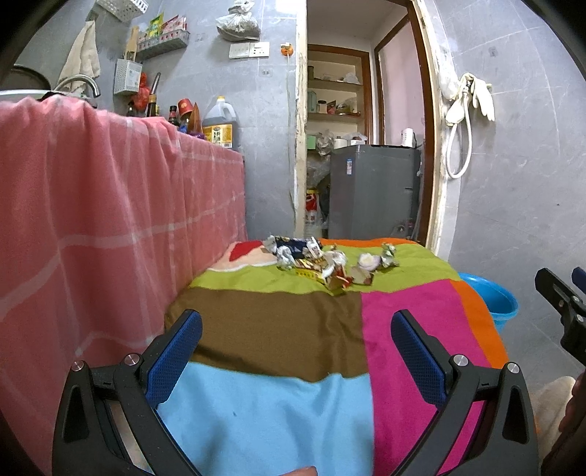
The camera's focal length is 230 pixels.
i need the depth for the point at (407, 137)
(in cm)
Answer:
122.8cm.
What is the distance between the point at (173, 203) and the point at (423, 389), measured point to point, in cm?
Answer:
30.3cm.
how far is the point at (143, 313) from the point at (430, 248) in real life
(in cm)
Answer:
123.9cm.
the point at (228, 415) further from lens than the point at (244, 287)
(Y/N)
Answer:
N.
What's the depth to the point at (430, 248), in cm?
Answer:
105.1cm.
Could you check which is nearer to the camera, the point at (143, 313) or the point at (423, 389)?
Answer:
The point at (423, 389).
